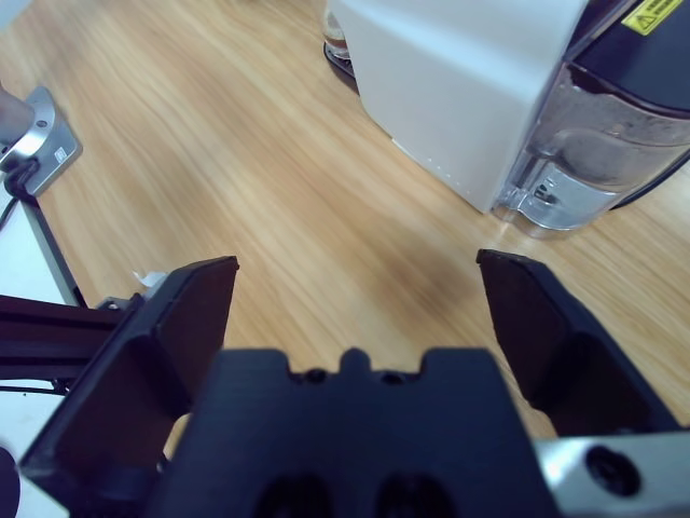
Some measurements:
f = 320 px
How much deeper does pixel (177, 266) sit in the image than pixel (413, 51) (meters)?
0.152 m
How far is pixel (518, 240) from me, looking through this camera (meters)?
0.287 m
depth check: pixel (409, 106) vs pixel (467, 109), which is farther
pixel (409, 106)
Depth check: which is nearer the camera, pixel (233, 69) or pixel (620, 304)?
pixel (620, 304)
